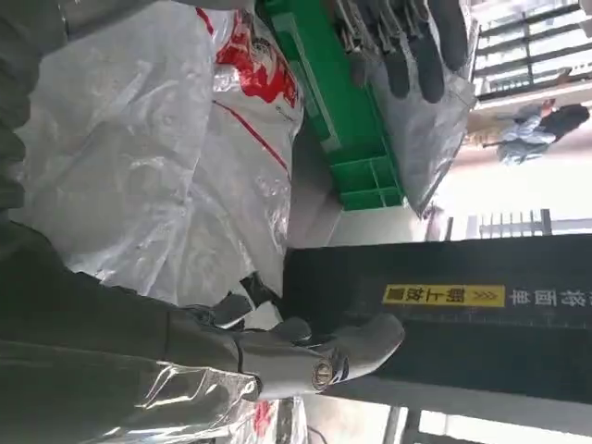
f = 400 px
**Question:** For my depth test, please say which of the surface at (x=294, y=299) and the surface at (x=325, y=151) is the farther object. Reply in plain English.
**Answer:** Of the surface at (x=294, y=299) and the surface at (x=325, y=151), the one with the larger depth is the surface at (x=325, y=151).

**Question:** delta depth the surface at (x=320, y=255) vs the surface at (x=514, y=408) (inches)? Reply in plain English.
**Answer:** The range offset of the surface at (x=320, y=255) beyond the surface at (x=514, y=408) is 7.1in.

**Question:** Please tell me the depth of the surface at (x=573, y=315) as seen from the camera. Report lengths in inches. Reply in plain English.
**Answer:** The distance between the lens and the surface at (x=573, y=315) is 10.1in.

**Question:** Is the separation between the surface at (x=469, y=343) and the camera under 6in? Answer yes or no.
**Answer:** no

